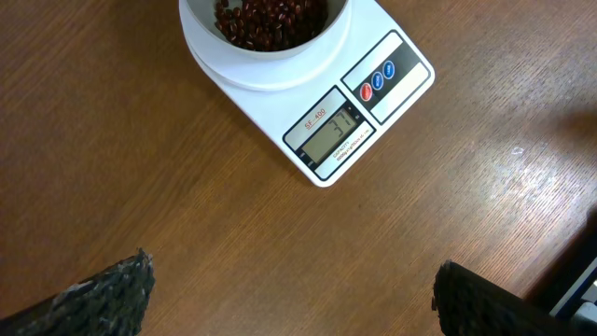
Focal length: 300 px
Depth to the spot at pixel x=417, y=76, please. Use mm. Tell me briefly.
I'd say 277 mm.
Report the point-to-point distance between the spot at pixel x=528, y=221 and the spot at pixel x=215, y=107. Use mm. Tell me briefly.
Roughly 325 mm.
Camera-to-spot at pixel x=528, y=221 range? Use mm. Tell me briefly.
That's 297 mm.
I'd like the distance from the camera to the spot at pixel x=215, y=107. Use mm. Tell me briefly.
Looks like 285 mm.
